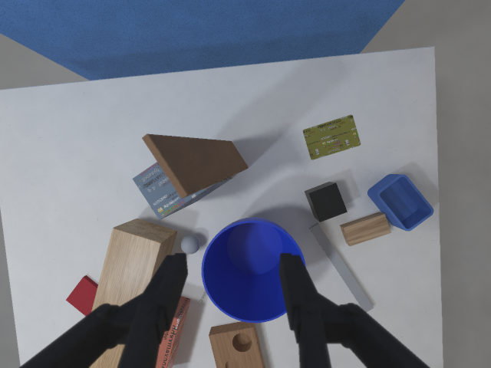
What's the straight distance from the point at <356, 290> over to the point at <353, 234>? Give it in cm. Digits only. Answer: 10.1
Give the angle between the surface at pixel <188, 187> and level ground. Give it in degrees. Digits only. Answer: 79
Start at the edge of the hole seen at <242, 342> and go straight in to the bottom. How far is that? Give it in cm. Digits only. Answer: 1.9
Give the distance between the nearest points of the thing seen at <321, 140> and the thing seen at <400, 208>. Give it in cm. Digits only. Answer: 6.8
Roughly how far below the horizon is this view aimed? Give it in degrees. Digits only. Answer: 85
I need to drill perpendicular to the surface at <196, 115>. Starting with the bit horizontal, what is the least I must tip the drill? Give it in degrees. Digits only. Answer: 90
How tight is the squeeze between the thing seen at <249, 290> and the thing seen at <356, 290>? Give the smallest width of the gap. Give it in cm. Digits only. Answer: 4.5
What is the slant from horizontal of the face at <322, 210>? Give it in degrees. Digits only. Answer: 0
